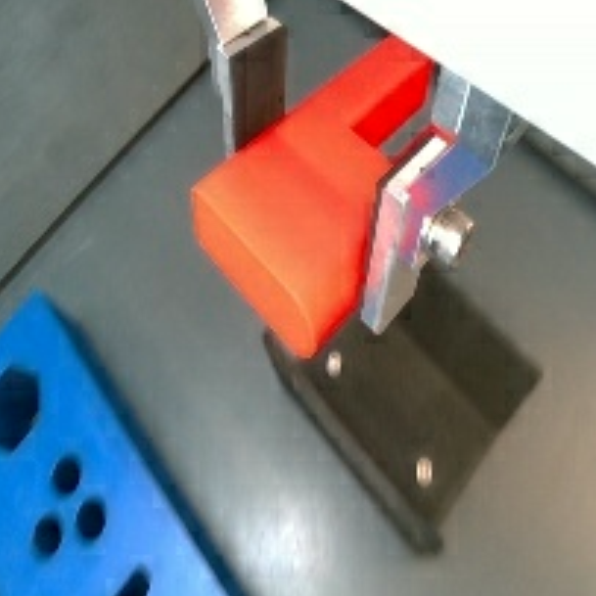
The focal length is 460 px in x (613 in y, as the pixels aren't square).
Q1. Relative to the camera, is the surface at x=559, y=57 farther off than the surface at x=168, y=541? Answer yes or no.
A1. no

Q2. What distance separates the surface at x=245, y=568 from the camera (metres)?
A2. 0.284m

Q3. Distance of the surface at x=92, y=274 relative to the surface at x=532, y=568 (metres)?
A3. 0.343m

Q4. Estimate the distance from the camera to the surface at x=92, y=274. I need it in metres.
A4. 0.361m

